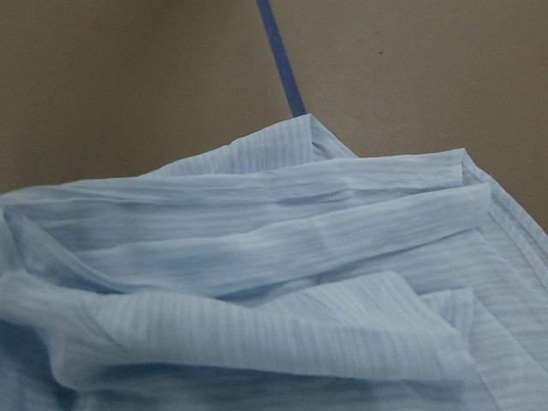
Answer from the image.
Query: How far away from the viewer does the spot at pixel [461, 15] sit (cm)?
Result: about 31.4 cm
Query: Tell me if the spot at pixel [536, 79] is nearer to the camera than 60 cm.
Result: yes
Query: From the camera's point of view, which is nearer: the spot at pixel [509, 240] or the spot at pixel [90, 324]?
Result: the spot at pixel [90, 324]
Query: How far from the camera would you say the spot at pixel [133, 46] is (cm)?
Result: about 31.7 cm
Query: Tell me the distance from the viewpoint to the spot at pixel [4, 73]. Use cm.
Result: about 31.1 cm
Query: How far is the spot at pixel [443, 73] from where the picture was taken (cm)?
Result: about 29.0 cm
